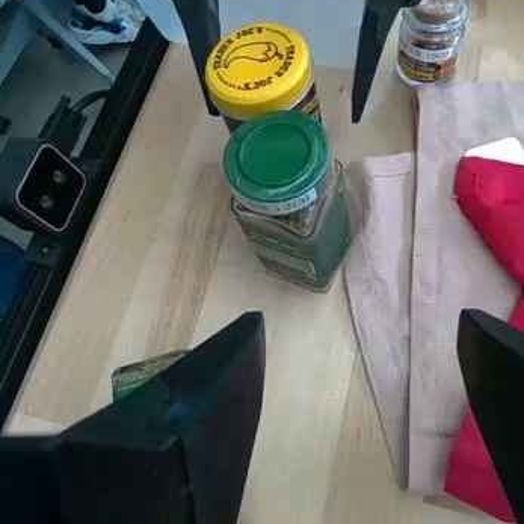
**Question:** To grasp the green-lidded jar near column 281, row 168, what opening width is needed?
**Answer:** approx. 51 millimeters

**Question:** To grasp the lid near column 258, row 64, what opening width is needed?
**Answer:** approx. 47 millimeters

